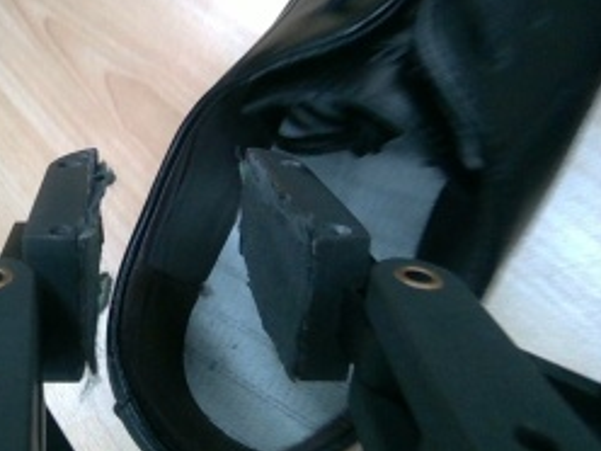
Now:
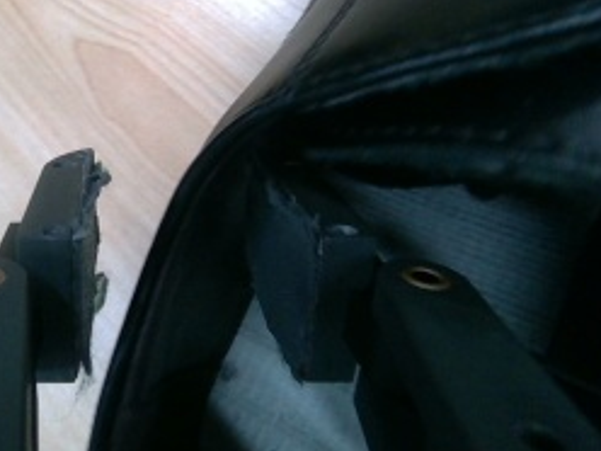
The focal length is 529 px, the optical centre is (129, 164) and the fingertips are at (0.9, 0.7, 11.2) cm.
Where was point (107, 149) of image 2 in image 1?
[127, 154]
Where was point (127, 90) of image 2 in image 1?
[143, 111]
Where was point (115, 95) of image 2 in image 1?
[134, 114]
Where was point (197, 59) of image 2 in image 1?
[195, 89]
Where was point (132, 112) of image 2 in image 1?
[146, 127]
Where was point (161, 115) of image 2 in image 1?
[167, 128]
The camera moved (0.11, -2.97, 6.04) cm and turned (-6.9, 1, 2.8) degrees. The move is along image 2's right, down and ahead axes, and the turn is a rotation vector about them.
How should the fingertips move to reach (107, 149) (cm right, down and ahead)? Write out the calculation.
Match in image 1: (127, 154)
Lens distortion: small
With the camera's turn undone = (127, 154) rotated by (6.9, -1, -2.8) degrees = (116, 90)
Parallax in y = 90 - 149 = -59 px
Pixels from centre = 90 - 164 = -74 px
Depth = (focal length × move down - pixels from centre × move ahead) / parallax = (529 × (-2.97) - (-74) × 6.04) / (-59) = (-1571.13 - (-446.96)) / (-59) = -1124.17 / (-59) = 19.1 cm
Right of the camera = (x - centre x) × depth / focal length = (107 - 129) × 19.1 / 529 = -0.8 cm
Down from the camera = (y - centre y) × depth / focal length = (149 - 164) × 19.1 / 529 = -0.5 cm
From the fingertips = (right, down, depth) - fingertips = (-0.8, -0.5, 19.1) - (0.9, 0.7, 11.2) = (-1.7, -1.2, 7.9) cm
Is that point where the fingertips would close? no
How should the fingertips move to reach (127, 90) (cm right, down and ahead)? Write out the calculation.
Match in image 1: (143, 111)
Lens distortion: small
With the camera's turn undone = (143, 111) rotated by (6.9, -1, -2.8) degrees = (130, 45)
Parallax in y = 45 - 90 = -45 px
Pixels from centre = 45 - 164 = -119 px
Depth = (focal length × move down - pixels from centre × move ahead) / parallax = (529 × (-2.97) - (-119) × 6.04) / (-45) = (-1571.13 - (-718.76)) / (-45) = -852.37 / (-45) = 18.9 cm
Right of the camera = (x - centre x) × depth / focal length = (127 - 129) × 18.9 / 529 = -0.1 cm
Down from the camera = (y - centre y) × depth / focal length = (90 - 164) × 18.9 / 529 = -2.6 cm
From the fingertips = (right, down, depth) - fingertips = (-0.1, -2.6, 18.9) - (0.9, 0.7, 11.2) = (-1.0, -3.3, 7.7) cm
Is that point where the fingertips would close? no
